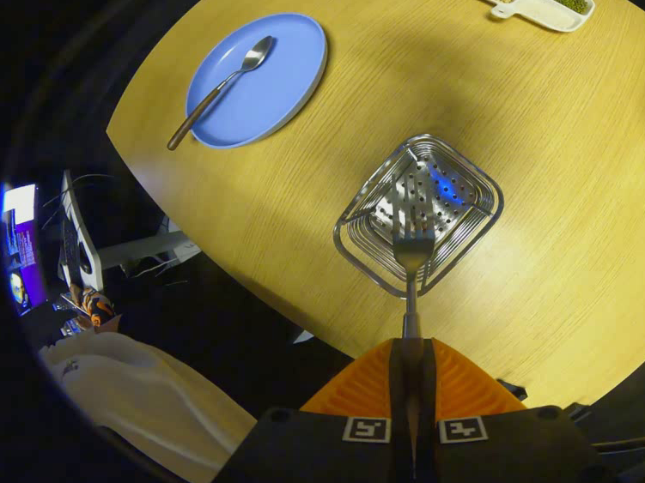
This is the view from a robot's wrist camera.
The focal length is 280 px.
The surface at [303, 57] sits deeper in the scene than the fork seen at [412, 274], by 3.8 in.
